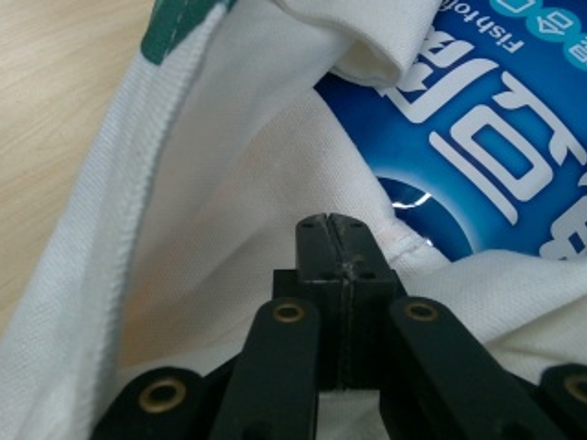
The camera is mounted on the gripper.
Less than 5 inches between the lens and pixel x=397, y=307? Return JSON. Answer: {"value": true}
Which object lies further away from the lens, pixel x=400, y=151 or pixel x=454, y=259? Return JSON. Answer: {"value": "pixel x=400, y=151"}
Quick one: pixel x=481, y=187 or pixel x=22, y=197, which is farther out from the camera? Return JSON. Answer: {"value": "pixel x=22, y=197"}
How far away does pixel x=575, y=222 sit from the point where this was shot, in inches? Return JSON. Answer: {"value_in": 4.8}
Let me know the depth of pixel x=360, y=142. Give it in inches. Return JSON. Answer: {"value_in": 5.3}
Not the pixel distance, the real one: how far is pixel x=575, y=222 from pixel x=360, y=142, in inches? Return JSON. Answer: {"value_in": 2.8}
